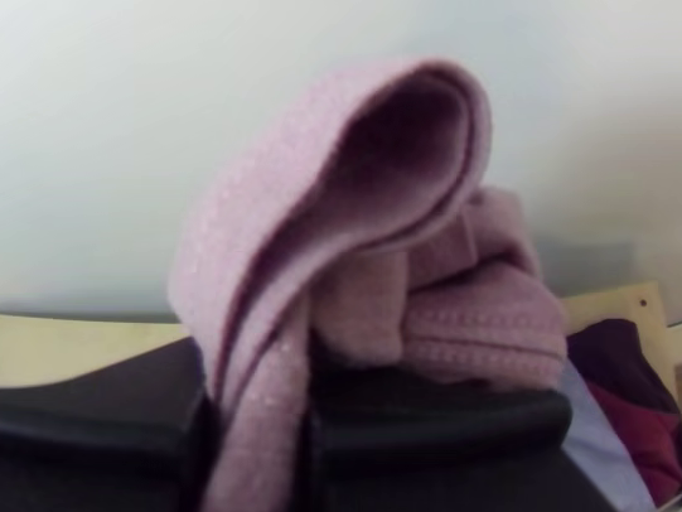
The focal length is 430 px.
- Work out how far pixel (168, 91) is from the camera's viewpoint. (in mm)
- Close to 293 mm.
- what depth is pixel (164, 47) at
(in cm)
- It's 26.1 cm away.
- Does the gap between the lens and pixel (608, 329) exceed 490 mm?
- No.
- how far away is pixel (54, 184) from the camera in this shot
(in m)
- About 0.385 m from the camera.
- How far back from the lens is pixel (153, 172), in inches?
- Pixel (153, 172) sits about 14.4 in away.
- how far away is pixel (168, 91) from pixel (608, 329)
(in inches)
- I'd say 16.1 in.
